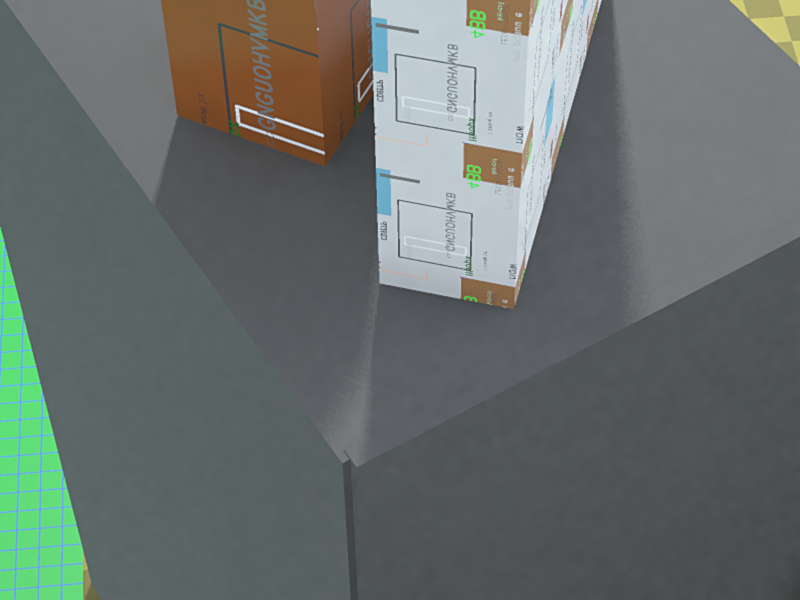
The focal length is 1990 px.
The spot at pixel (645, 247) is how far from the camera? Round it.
0.8m.
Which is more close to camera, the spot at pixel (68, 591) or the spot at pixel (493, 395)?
The spot at pixel (493, 395).
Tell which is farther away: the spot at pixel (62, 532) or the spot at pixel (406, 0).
The spot at pixel (62, 532).
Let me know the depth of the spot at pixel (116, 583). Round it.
1.4m.
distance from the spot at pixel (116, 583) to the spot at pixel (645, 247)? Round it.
0.7m.
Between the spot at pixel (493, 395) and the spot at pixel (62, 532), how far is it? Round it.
1.6m.
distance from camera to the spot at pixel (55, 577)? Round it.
2.3m.
